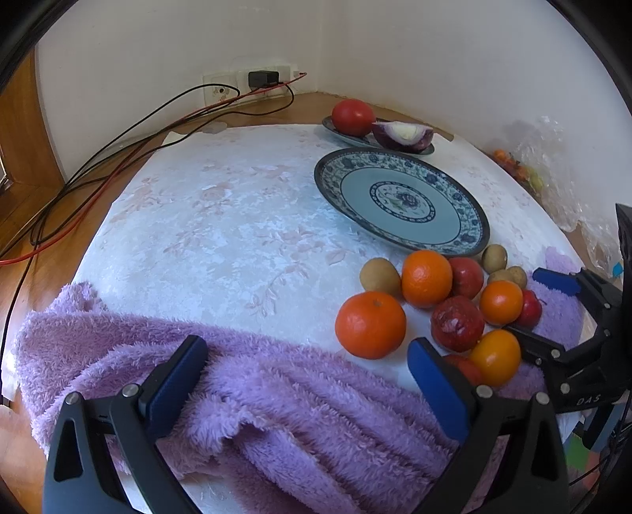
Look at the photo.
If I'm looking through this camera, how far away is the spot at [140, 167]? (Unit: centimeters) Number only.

25.3

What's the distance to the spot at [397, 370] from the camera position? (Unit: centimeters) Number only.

11.6

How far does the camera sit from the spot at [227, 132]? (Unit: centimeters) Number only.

32.7

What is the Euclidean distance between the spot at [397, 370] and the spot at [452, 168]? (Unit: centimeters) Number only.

32.7

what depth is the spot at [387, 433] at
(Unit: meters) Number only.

0.076

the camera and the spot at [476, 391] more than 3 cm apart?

Yes.

